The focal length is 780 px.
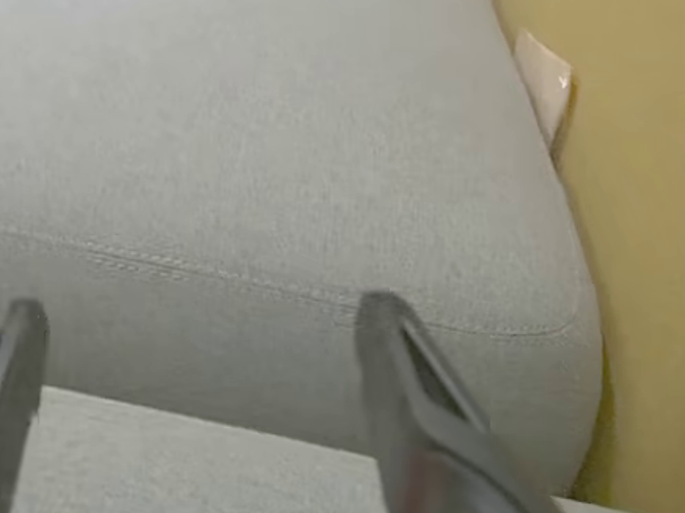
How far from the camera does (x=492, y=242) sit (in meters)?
0.500

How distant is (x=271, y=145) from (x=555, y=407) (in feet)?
0.762

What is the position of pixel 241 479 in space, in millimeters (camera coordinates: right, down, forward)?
(-38, 83, 287)

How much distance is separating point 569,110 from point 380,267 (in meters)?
0.343

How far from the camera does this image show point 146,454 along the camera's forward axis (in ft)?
0.929

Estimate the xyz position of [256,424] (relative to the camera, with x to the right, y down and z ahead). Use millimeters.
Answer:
(-49, 97, 444)

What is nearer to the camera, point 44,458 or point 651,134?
point 44,458

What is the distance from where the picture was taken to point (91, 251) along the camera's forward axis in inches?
16.76

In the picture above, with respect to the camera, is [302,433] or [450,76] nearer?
[302,433]

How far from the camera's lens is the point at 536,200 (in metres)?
0.560

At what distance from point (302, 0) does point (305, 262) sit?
1.191 ft

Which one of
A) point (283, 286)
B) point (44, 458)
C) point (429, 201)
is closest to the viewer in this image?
point (44, 458)

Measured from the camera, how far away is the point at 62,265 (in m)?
0.423

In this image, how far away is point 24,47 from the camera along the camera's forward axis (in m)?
0.539

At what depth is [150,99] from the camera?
512 millimetres

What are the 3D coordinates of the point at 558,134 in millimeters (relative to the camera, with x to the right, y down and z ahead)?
(186, -108, 730)

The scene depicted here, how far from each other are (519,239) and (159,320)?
0.232 meters

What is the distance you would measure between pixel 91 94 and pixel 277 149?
13.1cm

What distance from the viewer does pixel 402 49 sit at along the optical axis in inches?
27.14

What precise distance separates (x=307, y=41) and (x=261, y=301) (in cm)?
29.4

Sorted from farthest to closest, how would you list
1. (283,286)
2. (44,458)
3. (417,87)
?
(417,87) → (283,286) → (44,458)

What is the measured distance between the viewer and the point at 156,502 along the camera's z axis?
0.860ft

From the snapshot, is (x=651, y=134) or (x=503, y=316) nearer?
(x=503, y=316)
